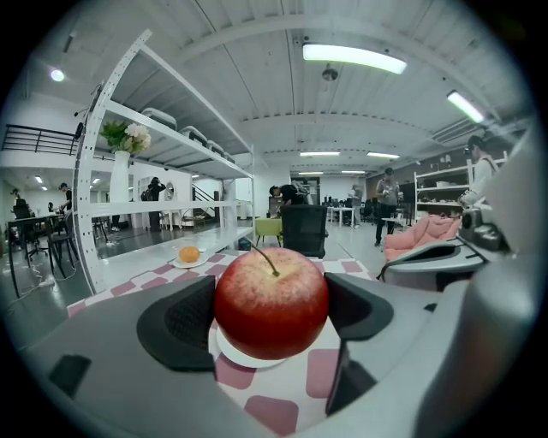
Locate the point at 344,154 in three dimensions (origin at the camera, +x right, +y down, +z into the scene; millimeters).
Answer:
(2695, -2296, 4218)

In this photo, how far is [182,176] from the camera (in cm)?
319.0

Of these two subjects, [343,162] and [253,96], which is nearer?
[253,96]

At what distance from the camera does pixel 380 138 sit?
287.1 centimetres

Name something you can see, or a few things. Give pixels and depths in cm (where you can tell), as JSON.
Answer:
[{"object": "apple", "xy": [270, 300], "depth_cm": 6.9}, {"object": "plate", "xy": [233, 351]}]

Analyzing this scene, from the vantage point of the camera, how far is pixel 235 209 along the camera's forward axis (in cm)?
228.8

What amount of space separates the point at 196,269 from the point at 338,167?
6.298 m

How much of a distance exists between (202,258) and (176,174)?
3.935 metres

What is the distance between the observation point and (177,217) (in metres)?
3.220

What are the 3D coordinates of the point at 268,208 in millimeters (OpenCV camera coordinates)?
(-192, -319, 5715)

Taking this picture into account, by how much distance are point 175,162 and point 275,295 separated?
4.731 ft

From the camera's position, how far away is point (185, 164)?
3.730 ft

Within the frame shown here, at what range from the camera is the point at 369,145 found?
3.509 m

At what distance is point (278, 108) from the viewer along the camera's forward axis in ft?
7.055

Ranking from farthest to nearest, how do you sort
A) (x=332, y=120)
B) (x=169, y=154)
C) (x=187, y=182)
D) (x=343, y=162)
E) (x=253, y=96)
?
(x=343, y=162) → (x=187, y=182) → (x=332, y=120) → (x=253, y=96) → (x=169, y=154)

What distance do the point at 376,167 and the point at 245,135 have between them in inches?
236.39

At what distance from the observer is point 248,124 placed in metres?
2.513

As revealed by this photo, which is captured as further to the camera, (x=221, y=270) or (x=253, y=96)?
(x=253, y=96)
